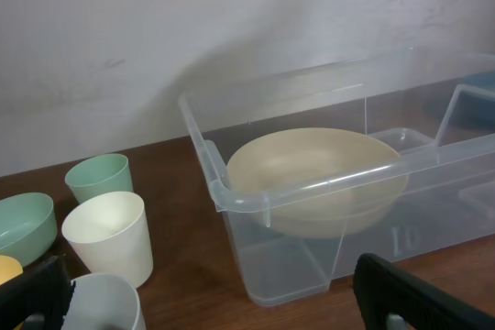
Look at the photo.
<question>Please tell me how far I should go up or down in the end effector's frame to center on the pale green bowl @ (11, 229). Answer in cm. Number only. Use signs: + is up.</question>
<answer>-19.1</answer>
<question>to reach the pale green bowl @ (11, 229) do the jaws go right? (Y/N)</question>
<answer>N</answer>
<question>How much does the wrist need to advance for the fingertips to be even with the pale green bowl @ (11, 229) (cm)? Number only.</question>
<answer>26.1</answer>
